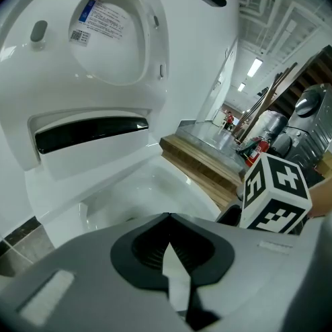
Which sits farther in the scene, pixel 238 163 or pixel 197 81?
pixel 238 163

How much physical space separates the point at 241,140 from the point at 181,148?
2133mm

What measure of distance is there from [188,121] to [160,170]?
1325 millimetres

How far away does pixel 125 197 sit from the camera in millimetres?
356

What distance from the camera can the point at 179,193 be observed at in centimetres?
34.8

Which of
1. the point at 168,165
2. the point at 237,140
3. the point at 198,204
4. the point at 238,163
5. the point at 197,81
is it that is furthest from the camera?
the point at 237,140

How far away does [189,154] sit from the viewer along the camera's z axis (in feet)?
3.183

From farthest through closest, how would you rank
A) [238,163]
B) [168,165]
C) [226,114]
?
[226,114] > [238,163] > [168,165]

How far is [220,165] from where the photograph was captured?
101.6 cm

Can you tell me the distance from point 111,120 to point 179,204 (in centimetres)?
34.5

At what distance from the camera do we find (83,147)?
0.527ft

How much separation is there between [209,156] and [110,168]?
107.8 centimetres

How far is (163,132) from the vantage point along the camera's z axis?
0.992 metres

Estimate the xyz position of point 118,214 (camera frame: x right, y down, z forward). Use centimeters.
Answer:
(-17.0, 17.5, 32.6)

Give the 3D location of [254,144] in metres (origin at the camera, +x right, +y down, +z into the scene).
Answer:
(1.238, -0.298, 1.140)

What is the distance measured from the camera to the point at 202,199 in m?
0.301

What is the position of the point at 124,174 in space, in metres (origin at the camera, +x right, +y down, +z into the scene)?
(-0.110, 0.022, 0.259)

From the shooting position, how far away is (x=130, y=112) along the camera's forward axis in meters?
0.255

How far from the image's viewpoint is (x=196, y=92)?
3.459 feet

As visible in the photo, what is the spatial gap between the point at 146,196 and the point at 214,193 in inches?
25.97

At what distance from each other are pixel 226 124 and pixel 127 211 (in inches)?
173.23

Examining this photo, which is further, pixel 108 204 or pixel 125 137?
pixel 108 204

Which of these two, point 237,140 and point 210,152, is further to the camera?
point 237,140
